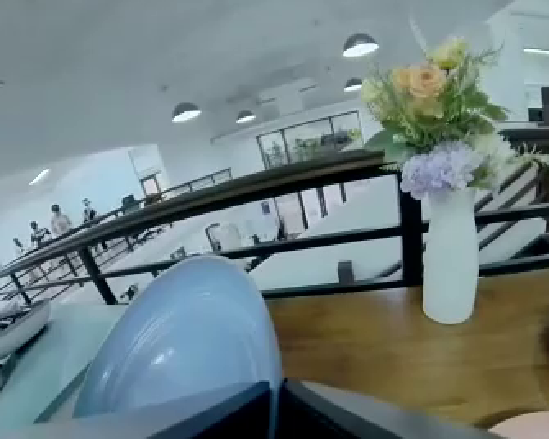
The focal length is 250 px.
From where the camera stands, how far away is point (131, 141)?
4.75 meters

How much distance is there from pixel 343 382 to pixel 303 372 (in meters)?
0.07

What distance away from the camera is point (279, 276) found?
8.574ft

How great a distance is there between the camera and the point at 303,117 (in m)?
6.68

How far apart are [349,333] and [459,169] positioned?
12.75 inches

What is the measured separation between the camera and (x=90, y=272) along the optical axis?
1.07 m

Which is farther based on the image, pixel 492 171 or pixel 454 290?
pixel 454 290

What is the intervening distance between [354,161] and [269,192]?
0.798 ft

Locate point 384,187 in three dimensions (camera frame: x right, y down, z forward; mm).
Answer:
(947, -297, 2056)

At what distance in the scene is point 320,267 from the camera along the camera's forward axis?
8.031 feet

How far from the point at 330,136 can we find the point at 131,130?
4.99 m

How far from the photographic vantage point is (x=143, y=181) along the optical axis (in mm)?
5967

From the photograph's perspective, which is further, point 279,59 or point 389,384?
point 279,59

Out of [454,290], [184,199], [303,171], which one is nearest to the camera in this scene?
[454,290]

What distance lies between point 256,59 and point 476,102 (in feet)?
18.80

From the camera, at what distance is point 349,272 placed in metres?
2.22

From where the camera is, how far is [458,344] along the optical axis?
301 millimetres

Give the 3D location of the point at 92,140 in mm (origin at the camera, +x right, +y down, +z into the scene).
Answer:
(-3225, -1518, 3888)

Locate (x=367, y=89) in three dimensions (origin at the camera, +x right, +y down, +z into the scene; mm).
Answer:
(124, -180, 313)

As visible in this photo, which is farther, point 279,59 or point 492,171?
point 279,59

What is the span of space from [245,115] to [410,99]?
21.872ft

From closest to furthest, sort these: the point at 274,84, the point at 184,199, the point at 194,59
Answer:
the point at 184,199 → the point at 194,59 → the point at 274,84

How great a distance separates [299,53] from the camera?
4983mm
